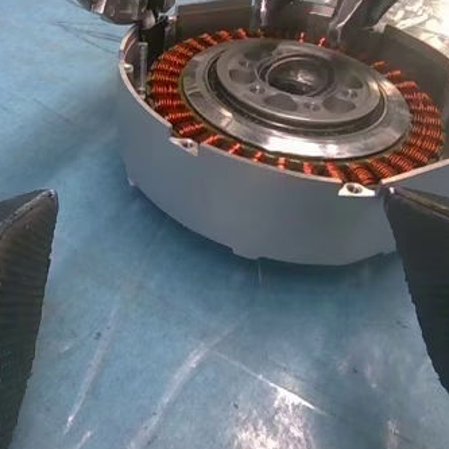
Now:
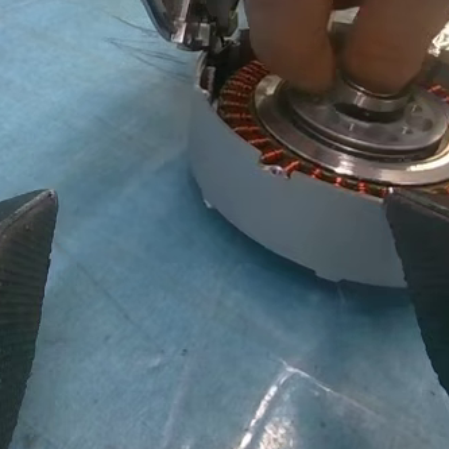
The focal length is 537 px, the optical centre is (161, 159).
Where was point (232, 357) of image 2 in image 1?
[148, 340]
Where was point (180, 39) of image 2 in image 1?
[100, 10]
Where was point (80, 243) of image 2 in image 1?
hidden
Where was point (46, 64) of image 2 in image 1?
out of view
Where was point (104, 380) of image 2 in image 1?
hidden
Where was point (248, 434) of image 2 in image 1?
[156, 418]
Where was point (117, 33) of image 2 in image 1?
[66, 15]
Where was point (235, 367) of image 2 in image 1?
[149, 350]
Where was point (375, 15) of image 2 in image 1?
moved
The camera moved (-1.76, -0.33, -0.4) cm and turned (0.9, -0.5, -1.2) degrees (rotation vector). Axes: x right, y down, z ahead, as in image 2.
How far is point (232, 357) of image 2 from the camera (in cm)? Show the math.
Same point in image 1: (148, 340)
Lens distortion: small
Without the rotation = (148, 340) rotated by (-0.9, 0.5, 1.2) degrees = (149, 349)
Disparity in x = 149 - 232 = -83 px
Pixels from centre = 149 - 161 = -12 px
Depth = (focal length * move right - pixels from centre * move ahead) / disparity = (537 * (-1.76) - (-12) * (-0.4)) / (-83) = (-945.12 - 4.8) / (-83) = -949.92 / (-83) = 11.4 cm
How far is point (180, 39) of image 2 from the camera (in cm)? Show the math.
Same point in image 1: (100, 10)
Lens distortion: small
Without the rotation = (100, 10) rotated by (-0.9, 0.5, 1.2) degrees = (108, 18)
Disparity in x = 108 - 180 = -72 px
Pixels from centre = 108 - 161 = -53 px
Depth = (focal length * move right - pixels from centre * move ahead) / disparity = (537 * (-1.76) - (-53) * (-0.4)) / (-72) = (-945.12 - 21.2) / (-72) = -966.32 / (-72) = 13.4 cm
